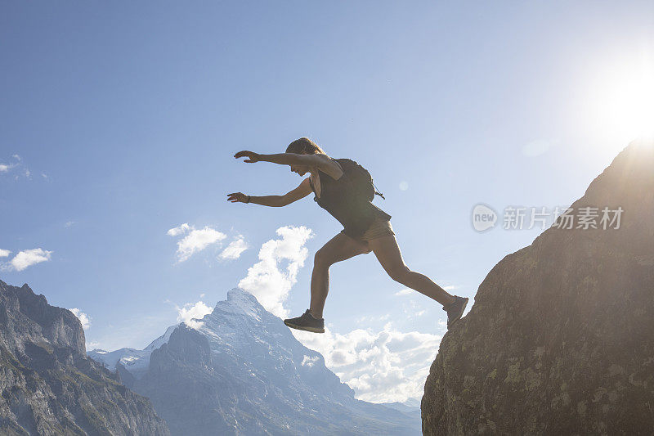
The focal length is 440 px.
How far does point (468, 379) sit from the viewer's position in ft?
14.9

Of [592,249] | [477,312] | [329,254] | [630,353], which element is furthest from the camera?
[329,254]

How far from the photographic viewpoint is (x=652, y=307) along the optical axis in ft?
11.5

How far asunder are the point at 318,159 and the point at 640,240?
11.0 feet

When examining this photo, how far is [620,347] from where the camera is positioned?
357cm

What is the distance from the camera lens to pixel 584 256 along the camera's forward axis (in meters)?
4.21

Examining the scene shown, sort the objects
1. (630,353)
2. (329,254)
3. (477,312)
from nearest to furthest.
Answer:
1. (630,353)
2. (477,312)
3. (329,254)

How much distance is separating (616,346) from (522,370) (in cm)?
83

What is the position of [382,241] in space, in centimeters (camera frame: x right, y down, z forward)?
(71, 31, 570)

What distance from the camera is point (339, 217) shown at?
228 inches

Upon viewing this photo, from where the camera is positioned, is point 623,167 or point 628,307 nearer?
point 628,307

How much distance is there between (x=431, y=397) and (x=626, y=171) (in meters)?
3.23

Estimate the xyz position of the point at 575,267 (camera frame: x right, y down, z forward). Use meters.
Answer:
(2.36, 0.47, 4.20)

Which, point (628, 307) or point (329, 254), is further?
point (329, 254)

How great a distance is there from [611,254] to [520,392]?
1.50 m

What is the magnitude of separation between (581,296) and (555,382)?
0.80 metres

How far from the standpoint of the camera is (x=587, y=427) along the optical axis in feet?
11.5

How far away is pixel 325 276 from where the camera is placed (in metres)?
6.16

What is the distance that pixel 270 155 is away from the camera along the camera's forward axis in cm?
510

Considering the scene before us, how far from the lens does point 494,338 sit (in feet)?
15.1

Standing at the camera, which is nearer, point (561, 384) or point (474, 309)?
point (561, 384)

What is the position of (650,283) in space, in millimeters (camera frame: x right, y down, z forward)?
(2644, 535, 3615)

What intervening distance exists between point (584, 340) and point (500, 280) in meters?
1.30
